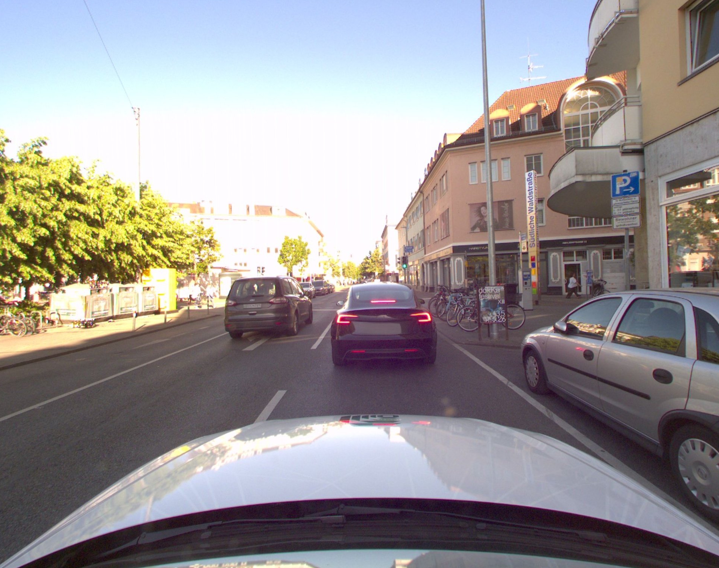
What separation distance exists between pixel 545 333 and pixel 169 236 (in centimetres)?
2206

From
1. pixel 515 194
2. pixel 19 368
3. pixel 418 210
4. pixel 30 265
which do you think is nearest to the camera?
pixel 19 368

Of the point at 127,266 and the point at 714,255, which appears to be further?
the point at 127,266

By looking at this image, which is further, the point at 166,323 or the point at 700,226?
the point at 166,323

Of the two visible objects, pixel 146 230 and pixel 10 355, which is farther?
pixel 146 230

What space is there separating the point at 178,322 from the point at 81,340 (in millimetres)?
4531

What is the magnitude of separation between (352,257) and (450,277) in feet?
119

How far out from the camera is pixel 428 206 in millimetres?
37817

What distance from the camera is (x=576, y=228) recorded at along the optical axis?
950 inches

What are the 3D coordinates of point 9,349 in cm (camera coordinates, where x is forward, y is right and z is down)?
(991, -937, 172)

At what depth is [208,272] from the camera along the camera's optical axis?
34814mm

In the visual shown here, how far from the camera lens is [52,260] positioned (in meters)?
14.5

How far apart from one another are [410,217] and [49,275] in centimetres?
4263

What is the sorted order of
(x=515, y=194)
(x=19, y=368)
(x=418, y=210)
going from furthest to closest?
(x=418, y=210), (x=515, y=194), (x=19, y=368)

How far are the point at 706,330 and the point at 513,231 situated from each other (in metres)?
25.1

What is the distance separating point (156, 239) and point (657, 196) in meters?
21.3

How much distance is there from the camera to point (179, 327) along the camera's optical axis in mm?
14524

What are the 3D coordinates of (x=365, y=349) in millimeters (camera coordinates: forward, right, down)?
(5708, 97, 1004)

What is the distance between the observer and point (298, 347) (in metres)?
8.47

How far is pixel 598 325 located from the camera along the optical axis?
353 cm

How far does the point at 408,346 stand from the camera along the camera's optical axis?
227 inches

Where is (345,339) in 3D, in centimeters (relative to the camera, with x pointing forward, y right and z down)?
(593, -23, 88)

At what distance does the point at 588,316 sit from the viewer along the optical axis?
369 centimetres
